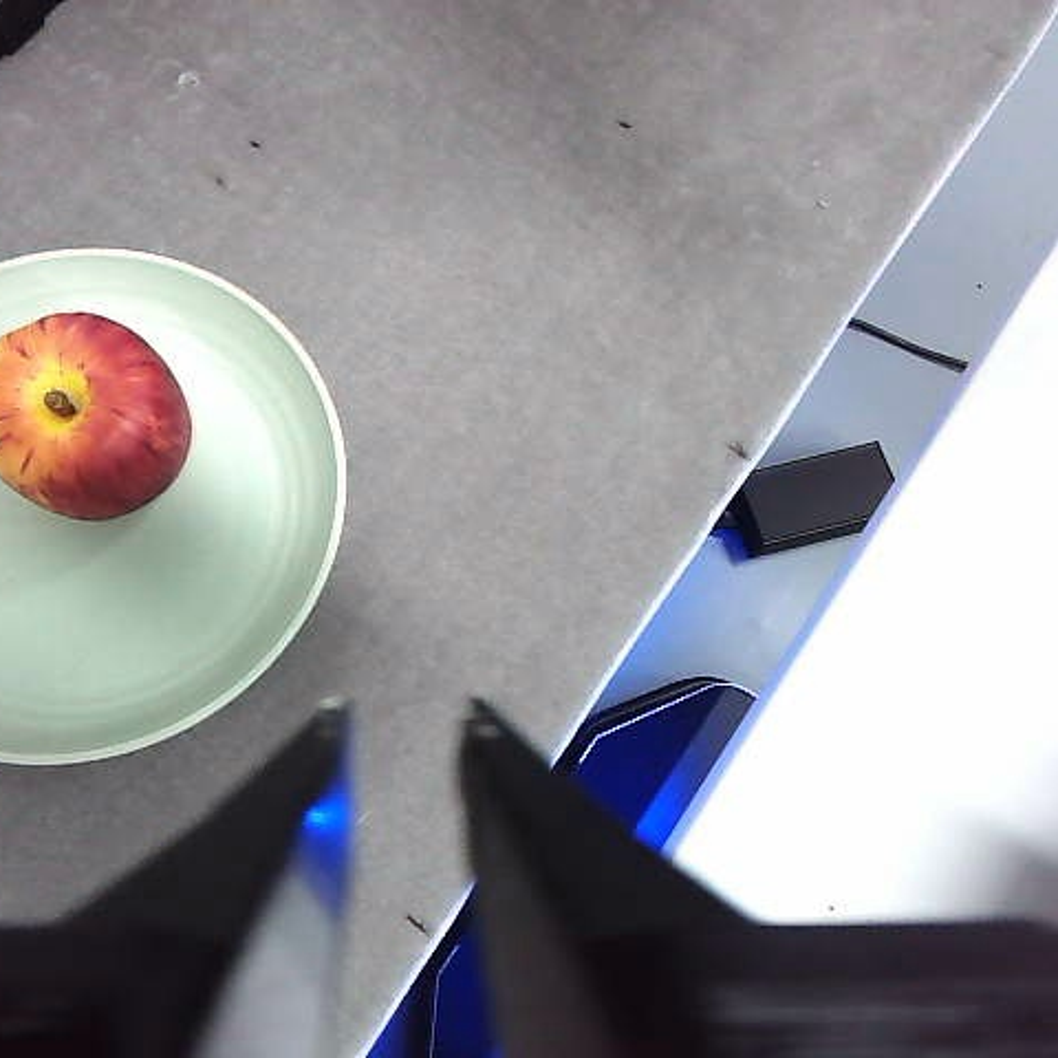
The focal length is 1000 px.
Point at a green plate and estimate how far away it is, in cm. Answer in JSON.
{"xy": [20, 633], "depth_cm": 37.7}
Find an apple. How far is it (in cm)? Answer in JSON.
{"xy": [78, 413], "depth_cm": 32.8}
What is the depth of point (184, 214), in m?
0.44
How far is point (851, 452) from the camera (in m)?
1.24
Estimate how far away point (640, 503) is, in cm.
40.1
